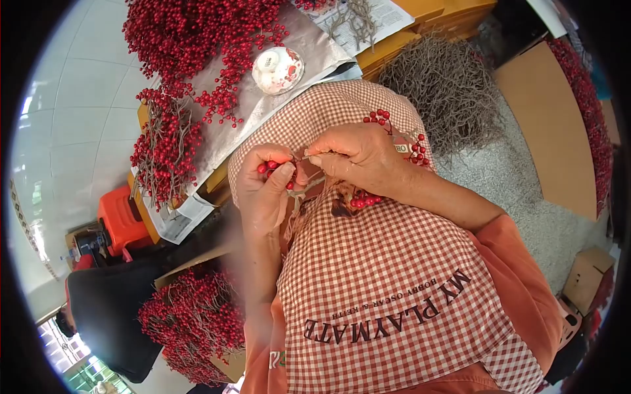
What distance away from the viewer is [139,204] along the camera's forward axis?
0.809 m

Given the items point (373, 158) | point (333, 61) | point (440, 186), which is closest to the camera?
point (373, 158)

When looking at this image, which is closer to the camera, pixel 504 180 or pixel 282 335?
pixel 282 335

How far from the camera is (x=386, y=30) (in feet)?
1.014

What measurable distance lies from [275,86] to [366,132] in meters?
0.271

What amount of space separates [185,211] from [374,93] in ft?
2.670

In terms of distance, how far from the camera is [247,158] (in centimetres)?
22.8

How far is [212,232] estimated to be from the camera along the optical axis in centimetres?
119.3

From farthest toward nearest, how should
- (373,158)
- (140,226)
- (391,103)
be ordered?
(140,226) > (391,103) > (373,158)

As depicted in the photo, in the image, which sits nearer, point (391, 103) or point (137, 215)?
point (391, 103)

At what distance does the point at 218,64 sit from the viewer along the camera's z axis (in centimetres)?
40.8

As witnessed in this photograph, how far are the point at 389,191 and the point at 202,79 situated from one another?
0.564m

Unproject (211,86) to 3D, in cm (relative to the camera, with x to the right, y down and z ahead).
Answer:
(-28.7, -29.4, 42.3)

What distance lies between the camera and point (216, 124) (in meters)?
0.437

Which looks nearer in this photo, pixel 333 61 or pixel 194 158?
pixel 333 61

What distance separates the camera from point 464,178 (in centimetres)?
75.4

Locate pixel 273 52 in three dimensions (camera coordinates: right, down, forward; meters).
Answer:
(-0.090, -0.286, 0.319)

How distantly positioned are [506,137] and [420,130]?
691 mm

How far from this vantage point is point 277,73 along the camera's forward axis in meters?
0.335

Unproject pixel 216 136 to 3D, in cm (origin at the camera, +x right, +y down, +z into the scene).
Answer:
(-25.4, -15.0, 44.0)

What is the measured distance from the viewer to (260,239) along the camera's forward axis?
26.2cm

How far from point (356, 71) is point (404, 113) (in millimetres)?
188

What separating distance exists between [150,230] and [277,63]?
1.051 metres
